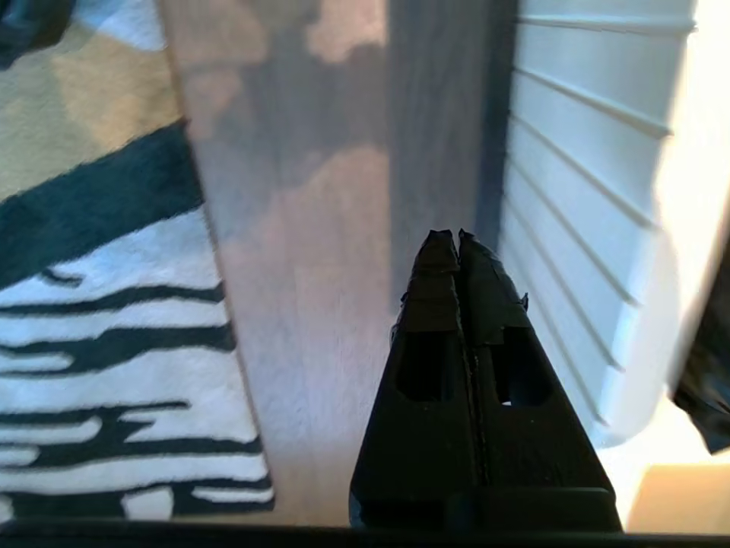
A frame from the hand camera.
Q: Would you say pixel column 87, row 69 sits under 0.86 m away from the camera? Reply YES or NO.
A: YES
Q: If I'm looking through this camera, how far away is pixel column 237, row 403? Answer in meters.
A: 0.681 m
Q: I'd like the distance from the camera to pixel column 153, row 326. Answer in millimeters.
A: 622 mm
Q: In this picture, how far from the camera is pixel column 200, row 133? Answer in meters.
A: 0.517 m
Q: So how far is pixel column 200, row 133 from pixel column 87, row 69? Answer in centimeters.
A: 11.4 cm
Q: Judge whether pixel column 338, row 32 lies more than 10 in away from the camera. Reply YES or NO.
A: YES
